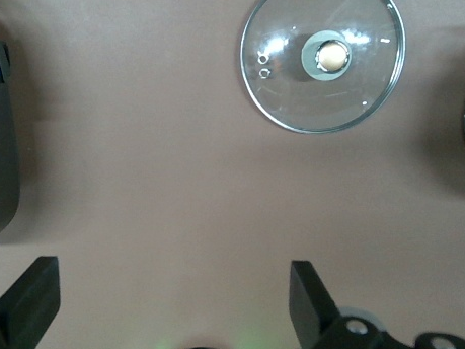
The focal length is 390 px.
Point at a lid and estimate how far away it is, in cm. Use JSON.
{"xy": [323, 40], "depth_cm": 53.4}
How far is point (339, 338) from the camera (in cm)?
10.0
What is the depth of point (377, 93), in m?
0.595
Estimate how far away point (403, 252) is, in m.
0.652
